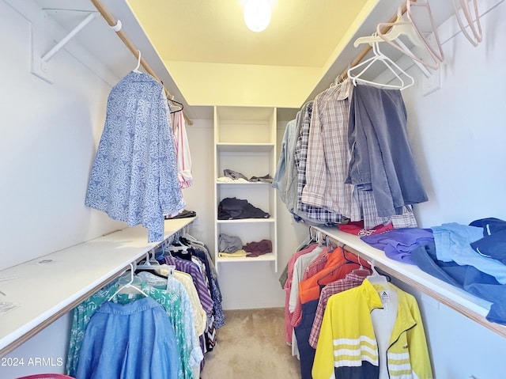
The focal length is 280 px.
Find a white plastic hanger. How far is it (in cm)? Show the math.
Pixel: (385, 63)
Edge pixels: (349, 67), (413, 79)
Size in pixels = sqrt((413 - 349)^2 + (79 - 67)^2) = 65 px
Actual size ≈ 32.2 cm
Distance from the camera = focal length * actual size / size in pixels = 280 * 32.2 / 65 = 138.7 cm
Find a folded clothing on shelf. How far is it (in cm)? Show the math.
Pixel: (239, 210)
Edge pixels: (218, 207), (269, 214)
Size in pixels = sqrt((269 - 218)^2 + (214 - 207)^2) = 51 px
Actual size ≈ 40.9 cm
Distance from the camera = focal length * actual size / size in pixels = 280 * 40.9 / 51 = 224.5 cm
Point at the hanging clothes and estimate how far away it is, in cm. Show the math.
Pixel: (137, 158)
Edge pixels: (134, 71), (148, 240)
Size in pixels = sqrt((148 - 134)^2 + (240 - 71)^2) = 170 px
Actual size ≈ 74.9 cm
Distance from the camera = focal length * actual size / size in pixels = 280 * 74.9 / 170 = 123.4 cm
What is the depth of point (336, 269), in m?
1.466
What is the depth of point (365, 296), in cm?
121.3
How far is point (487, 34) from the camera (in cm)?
97.3
